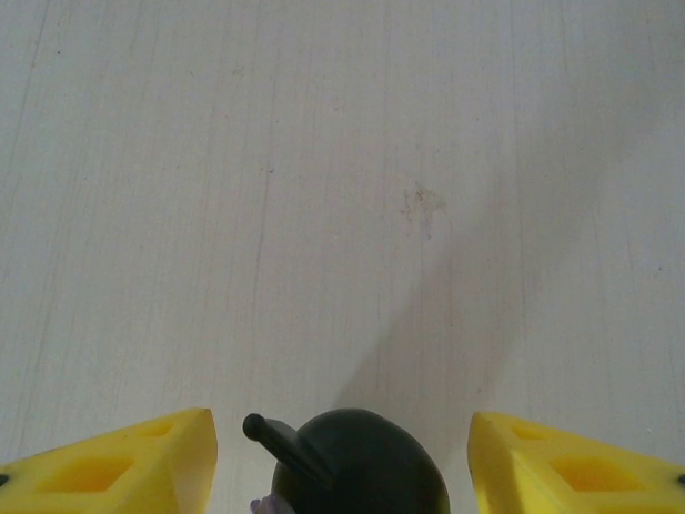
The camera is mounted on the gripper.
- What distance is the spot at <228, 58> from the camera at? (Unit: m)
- 0.15m
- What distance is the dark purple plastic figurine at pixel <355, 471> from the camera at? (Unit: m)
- 0.07m
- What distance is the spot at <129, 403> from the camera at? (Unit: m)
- 0.12m
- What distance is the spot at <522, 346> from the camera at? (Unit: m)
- 0.12m
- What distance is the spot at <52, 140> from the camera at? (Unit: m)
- 0.15m
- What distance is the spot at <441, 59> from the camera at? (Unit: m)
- 0.15m
